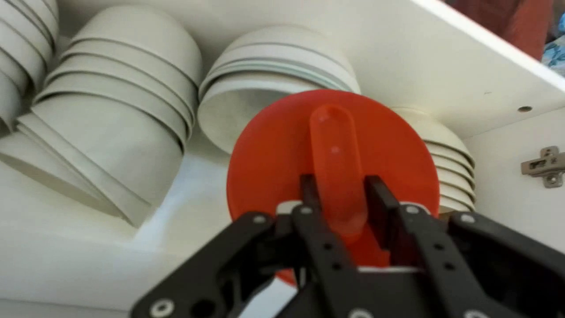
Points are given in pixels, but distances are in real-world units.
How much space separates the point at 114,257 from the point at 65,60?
8.83 inches

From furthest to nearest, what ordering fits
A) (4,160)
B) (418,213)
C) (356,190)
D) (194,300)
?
(4,160) > (356,190) > (418,213) > (194,300)

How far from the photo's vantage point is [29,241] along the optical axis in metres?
0.35

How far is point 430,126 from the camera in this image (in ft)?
1.32

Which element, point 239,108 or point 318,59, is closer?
point 318,59

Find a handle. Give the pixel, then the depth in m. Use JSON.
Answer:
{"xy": [335, 150], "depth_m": 0.166}

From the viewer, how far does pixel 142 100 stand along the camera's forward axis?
0.954 feet

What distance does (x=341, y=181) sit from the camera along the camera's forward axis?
0.520 feet

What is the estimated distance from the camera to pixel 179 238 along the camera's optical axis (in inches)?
16.58

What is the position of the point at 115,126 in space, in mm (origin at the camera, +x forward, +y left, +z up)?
(273, 141, 28)

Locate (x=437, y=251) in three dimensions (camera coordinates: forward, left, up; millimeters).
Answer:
(95, -45, -27)

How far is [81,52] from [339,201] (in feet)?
0.91

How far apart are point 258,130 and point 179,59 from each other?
0.644ft

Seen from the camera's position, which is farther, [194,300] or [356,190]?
[356,190]

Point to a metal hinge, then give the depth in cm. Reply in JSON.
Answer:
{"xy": [547, 168], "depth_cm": 37.3}

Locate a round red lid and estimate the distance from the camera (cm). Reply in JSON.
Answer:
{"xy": [273, 150], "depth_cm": 17.3}

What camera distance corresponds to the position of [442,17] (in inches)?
11.60

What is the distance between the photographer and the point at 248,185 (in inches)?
6.52

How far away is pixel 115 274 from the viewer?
384 mm

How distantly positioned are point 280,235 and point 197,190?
33.4 centimetres
